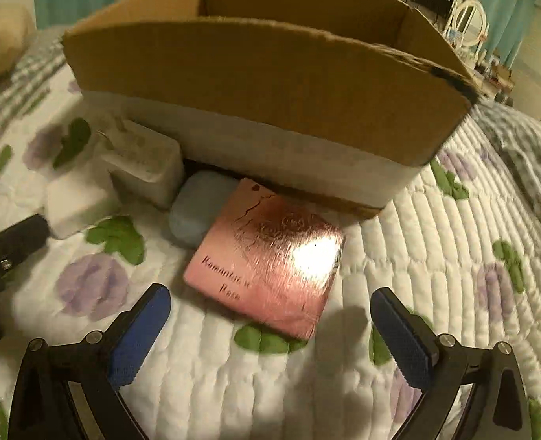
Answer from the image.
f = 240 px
the case at pixel x=267, y=255 z-depth	12 cm
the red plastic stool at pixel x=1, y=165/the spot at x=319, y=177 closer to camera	not in the image
the box at pixel x=271, y=82 camera distance	8 cm
